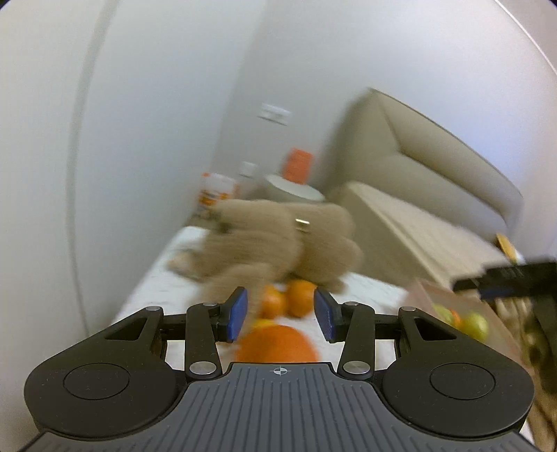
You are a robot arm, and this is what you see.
Q: How far away does the surface at (456, 182) sit from the point where this was shot? In m, please. No need to be exact. Return JSON.
A: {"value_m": 1.5}
Q: How far do you reckon the surface at (85, 170) is from the surface at (266, 116)? In m, please. No need to be exact. Return JSON.
A: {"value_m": 1.3}
Q: Can you measure the surface at (389, 319) to the surface at (456, 182)? In m, please. No need to be exact. Return JSON.
A: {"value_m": 1.8}
